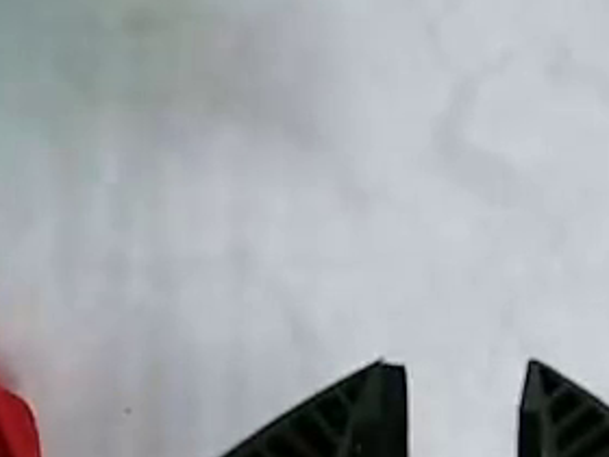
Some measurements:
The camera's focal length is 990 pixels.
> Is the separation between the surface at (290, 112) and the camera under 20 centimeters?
yes
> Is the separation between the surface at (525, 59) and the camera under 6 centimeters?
no
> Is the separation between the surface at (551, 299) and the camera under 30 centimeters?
yes
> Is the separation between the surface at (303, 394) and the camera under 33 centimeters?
yes
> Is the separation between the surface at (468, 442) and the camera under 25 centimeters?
yes
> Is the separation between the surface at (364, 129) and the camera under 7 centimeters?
no
